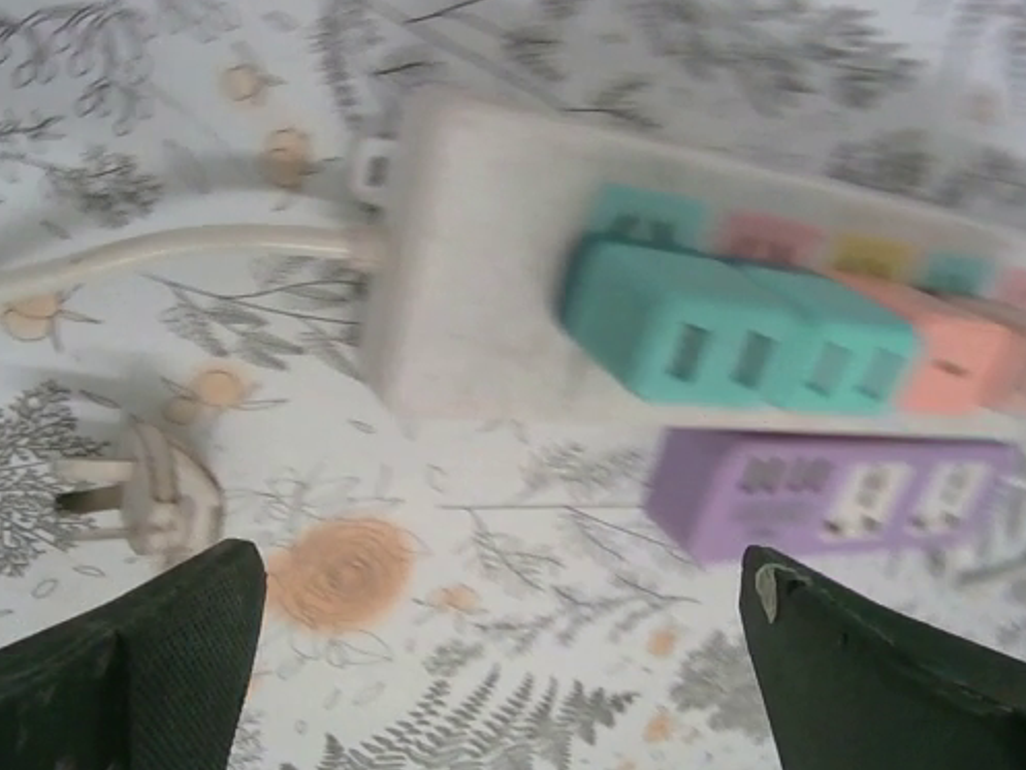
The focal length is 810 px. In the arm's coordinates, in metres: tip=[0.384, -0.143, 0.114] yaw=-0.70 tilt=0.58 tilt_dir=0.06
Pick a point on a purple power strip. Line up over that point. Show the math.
Purple power strip: pixel (731, 492)
Where the gripper would land: (350, 376)
Gap right in the image ~ 0.119 m
Gap up in the image ~ -0.051 m
Image right, in the arm's axes = (cos(yaw), sin(yaw)) = (cos(-0.70), sin(-0.70)) = (0.765, -0.644)
Image up, in the arm's axes = (-sin(yaw), cos(yaw)) = (0.644, 0.765)
Move = gap right * image right + gap up * image up = 0.119 * (0.765, -0.644) + (-0.051) * (0.644, 0.765) = (0.058, -0.116) m
Goal = tip + move = (0.384, -0.143) + (0.058, -0.116) = (0.442, -0.259) m
Distance to move = sqrt(0.058**2 + (-0.116)**2) = 0.130 m
Lined up already (within 0.02 m)? 0.130 >= 0.02, so no
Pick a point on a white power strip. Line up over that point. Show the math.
White power strip: pixel (492, 182)
Where the gripper would land: (350, 376)
Gap right in the image ~ 0.028 m
Gap up in the image ~ 0.056 m
Image right, in the arm's axes = (cos(yaw), sin(yaw)) = (cos(-0.70), sin(-0.70)) = (0.765, -0.644)
Image up, in the arm's axes = (-sin(yaw), cos(yaw)) = (0.644, 0.765)
Move = gap right * image right + gap up * image up = 0.028 * (0.765, -0.644) + 0.056 * (0.644, 0.765) = (0.057, 0.025) m
Goal = tip + move = (0.384, -0.143) + (0.057, 0.025) = (0.441, -0.118) m
Distance to move = sqrt(0.057**2 + 0.025**2) = 0.062 m
Lined up already (within 0.02 m)? 0.062 >= 0.02, so no
